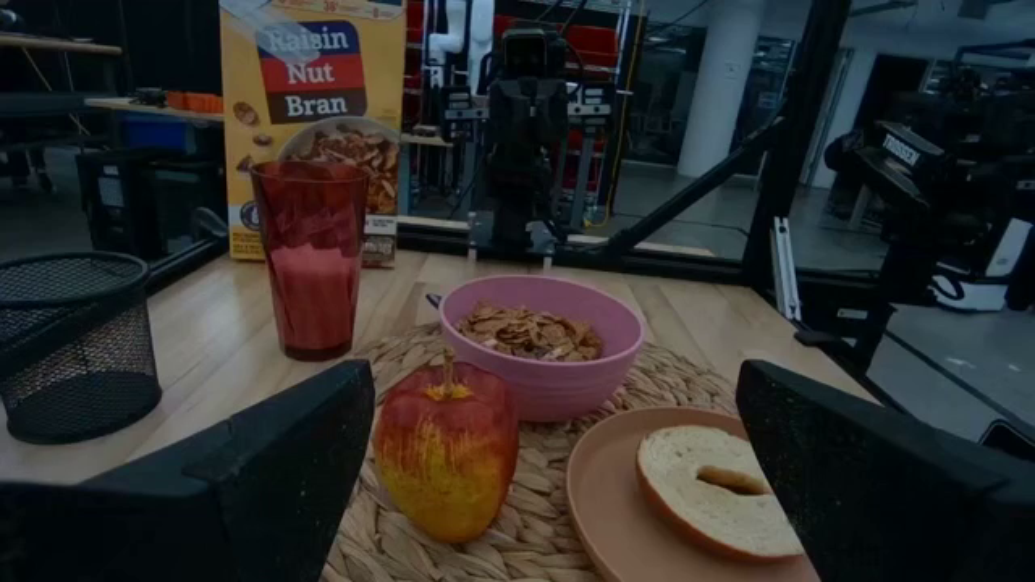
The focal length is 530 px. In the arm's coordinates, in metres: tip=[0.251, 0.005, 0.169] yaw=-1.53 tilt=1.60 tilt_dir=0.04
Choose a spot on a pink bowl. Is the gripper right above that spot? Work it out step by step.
Pink bowl: pixel (558, 388)
Spot straight below the gripper: below the picture
Error right in the picture ≈ 0.027 m
Error up in the picture ≈ 0.199 m
Picture right, in the arm's axes = (cos(yaw), sin(yaw)) = (cos(-1.53), sin(-1.53)) = (0.041, -0.999)
Picture up, in the arm's axes = (-sin(yaw), cos(yaw)) = (0.999, 0.041)
Move = error right * picture right + error up * picture up = 0.027 * (0.041, -0.999) + 0.199 * (0.999, 0.041) = (0.200, -0.019) m
Goal = tip + move = (0.251, 0.005) + (0.200, -0.019) = (0.451, -0.014) m
Length of the move = sqrt(0.200^2 + (-0.019)^2) = 0.201 m
Lined up (within 0.02 m)? 0.201 >= 0.02, so no
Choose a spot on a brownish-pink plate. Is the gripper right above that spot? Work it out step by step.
Brownish-pink plate: pixel (637, 550)
Spot straight below the gripper: below the picture
Error right in the picture ≈ 0.074 m
Error up in the picture ≈ 0.129 m
Picture right, in the arm's axes = (cos(yaw), sin(yaw)) = (cos(-1.53), sin(-1.53)) = (0.041, -0.999)
Picture up, in the arm's axes = (-sin(yaw), cos(yaw)) = (0.999, 0.041)
Move = error right * picture right + error up * picture up = 0.074 * (0.041, -0.999) + 0.129 * (0.999, 0.041) = (0.132, -0.069) m
Goal = tip + move = (0.251, 0.005) + (0.132, -0.069) = (0.383, -0.064) m
Length of the move = sqrt(0.132^2 + (-0.069)^2) = 0.149 m
Lined up (within 0.02 m)? 0.149 >= 0.02, so no
